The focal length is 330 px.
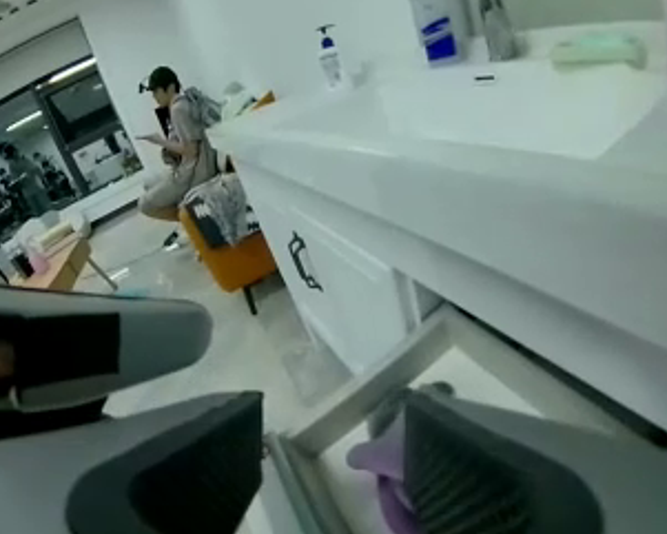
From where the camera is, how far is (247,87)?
1.95 meters

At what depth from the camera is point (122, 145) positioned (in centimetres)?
379.8

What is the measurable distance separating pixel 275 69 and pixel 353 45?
71.6 centimetres

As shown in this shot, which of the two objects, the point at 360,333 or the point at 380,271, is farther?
the point at 360,333

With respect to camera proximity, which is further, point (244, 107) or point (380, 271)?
point (244, 107)

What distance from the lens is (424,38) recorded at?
0.53 m

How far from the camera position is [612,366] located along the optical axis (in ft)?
0.47

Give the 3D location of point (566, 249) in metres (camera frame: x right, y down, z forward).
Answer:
(0.080, -0.004, 0.101)

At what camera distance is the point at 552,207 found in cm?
9.8

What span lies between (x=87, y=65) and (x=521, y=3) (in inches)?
187.88

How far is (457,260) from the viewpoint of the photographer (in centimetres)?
22.4

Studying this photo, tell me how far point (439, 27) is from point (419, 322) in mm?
524

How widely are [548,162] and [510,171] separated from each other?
1.5 centimetres

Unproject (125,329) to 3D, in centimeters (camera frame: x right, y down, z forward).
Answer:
(-6.4, 2.0, 9.4)

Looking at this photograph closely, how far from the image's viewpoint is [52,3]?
8.213ft

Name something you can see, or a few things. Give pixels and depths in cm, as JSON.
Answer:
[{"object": "open white drawer", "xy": [364, 397], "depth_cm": 33.8}]

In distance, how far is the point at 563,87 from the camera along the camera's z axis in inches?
13.83

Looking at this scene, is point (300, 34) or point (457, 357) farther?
point (300, 34)
